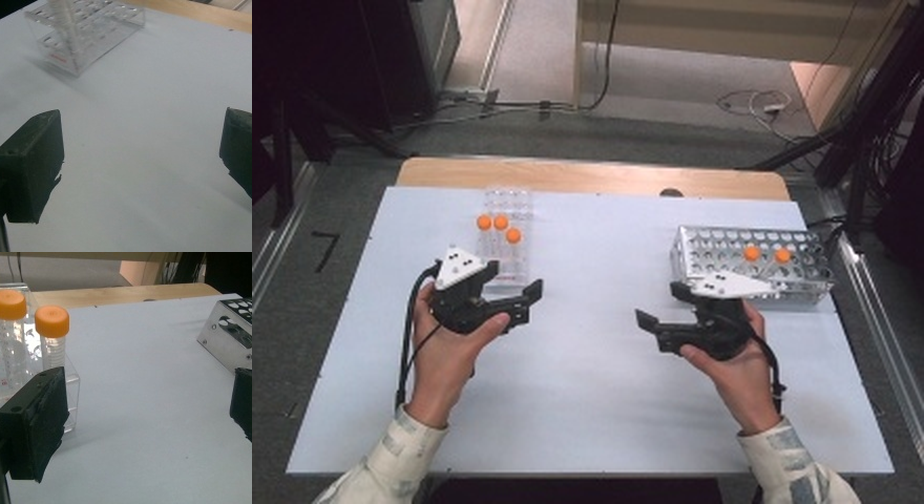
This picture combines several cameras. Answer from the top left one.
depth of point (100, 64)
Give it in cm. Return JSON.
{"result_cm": 32.6}
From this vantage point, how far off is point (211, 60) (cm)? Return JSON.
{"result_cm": 30.5}
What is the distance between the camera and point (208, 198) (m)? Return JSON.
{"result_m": 0.192}
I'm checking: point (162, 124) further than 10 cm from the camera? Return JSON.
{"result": true}
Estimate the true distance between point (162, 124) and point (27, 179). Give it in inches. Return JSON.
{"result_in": 7.5}
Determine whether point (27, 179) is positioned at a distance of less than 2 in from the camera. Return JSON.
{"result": false}
